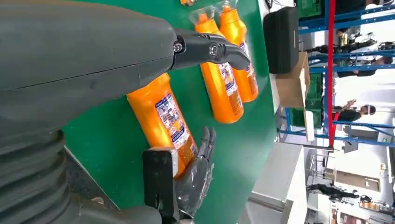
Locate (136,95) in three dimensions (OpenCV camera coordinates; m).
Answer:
(-0.102, -0.027, 0.317)

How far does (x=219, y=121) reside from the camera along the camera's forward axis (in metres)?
0.540

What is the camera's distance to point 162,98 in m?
0.333

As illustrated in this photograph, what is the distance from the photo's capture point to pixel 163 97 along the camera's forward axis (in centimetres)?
33.5

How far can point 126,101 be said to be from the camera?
345 millimetres

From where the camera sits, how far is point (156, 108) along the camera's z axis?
328mm

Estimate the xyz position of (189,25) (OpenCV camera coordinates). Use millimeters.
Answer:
(-28, -200, 455)

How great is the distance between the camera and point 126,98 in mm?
345

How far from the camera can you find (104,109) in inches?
12.36

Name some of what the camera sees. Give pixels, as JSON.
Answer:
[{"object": "bottle", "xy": [163, 119]}]

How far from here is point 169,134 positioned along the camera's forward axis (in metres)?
0.347
